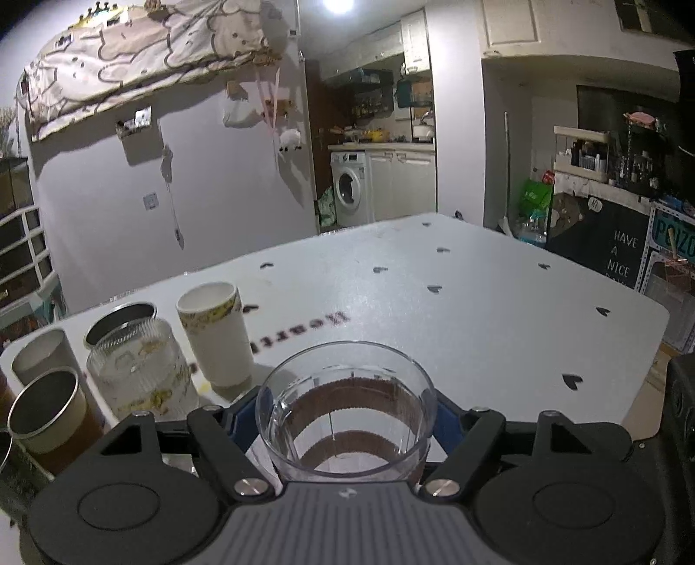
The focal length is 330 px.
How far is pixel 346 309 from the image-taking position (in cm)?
44.2

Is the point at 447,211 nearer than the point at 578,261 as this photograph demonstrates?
No

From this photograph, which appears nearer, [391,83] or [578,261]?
[578,261]

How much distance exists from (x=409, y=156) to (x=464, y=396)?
7.277 ft

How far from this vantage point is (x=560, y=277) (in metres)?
0.481

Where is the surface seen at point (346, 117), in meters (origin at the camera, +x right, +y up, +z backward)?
(-0.005, 2.173, -3.068)

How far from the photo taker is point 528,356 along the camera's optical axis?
0.322 m

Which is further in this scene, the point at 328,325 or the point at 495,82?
the point at 495,82

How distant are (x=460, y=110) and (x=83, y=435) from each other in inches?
82.54

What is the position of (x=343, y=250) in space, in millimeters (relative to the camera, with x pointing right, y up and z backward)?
(-7, 132, -639)

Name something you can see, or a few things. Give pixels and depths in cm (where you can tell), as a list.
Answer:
- ribbed glass jar (140, 370)
- white paper cup (215, 334): 27.8 cm

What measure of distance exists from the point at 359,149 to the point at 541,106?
1590mm

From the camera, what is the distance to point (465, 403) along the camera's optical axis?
0.279 meters

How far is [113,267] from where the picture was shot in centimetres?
97.9

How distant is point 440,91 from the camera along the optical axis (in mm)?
1607

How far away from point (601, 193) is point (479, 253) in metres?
1.181

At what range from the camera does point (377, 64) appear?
212.0 cm

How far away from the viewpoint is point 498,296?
44.3cm
